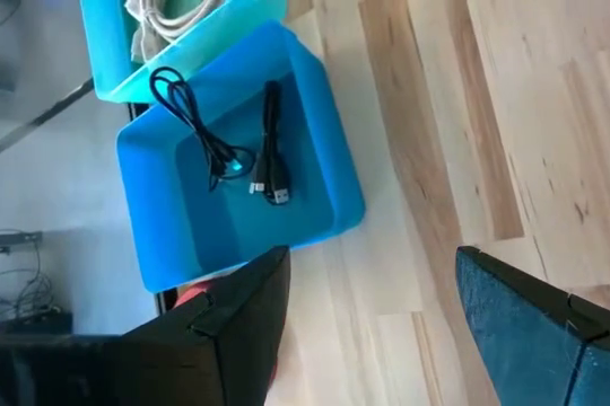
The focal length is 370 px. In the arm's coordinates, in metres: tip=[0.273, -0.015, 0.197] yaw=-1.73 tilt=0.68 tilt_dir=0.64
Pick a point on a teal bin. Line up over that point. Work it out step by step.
Teal bin: at (197, 52)
Spot straight below the gripper: (486, 253)
Offset right in the image ≈ -0.264 m
Offset up in the image ≈ 0.207 m
Image right, in the arm's axes = (cos(yaw), sin(yaw)) = (cos(-1.73), sin(-1.73)) = (-0.159, -0.987)
Image up, in the arm's axes = (-sin(yaw), cos(yaw)) = (0.987, -0.159)
Move = offset right × image right + offset up × image up = -0.264 × (-0.159, -0.987) + 0.207 × (0.987, -0.159) = (0.246, 0.228) m
Target = tip + move = (0.273, -0.015) + (0.246, 0.228) = (0.519, 0.213) m
Length of the move = √(0.246² + 0.228²) = 0.335 m
Already lined up (within 0.02 m)? 0.335 ≥ 0.02, so no
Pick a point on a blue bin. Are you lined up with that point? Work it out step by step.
Blue bin: at (201, 230)
Spot straight below the gripper: (486, 253)
Offset right in the image ≈ -0.320 m
Offset up in the image ≈ 0.025 m
Image right, in the arm's axes = (cos(yaw), sin(yaw)) = (cos(-1.73), sin(-1.73)) = (-0.159, -0.987)
Image up, in the arm's axes = (-sin(yaw), cos(yaw)) = (0.987, -0.159)
Move = offset right × image right + offset up × image up = -0.320 × (-0.159, -0.987) + 0.025 × (0.987, -0.159) = (0.076, 0.312) m
Target = tip + move = (0.273, -0.015) + (0.076, 0.312) = (0.349, 0.297) m
Length of the move = √(0.076² + 0.312²) = 0.321 m
Lined up (within 0.02 m)? 0.321 ≥ 0.02, so no
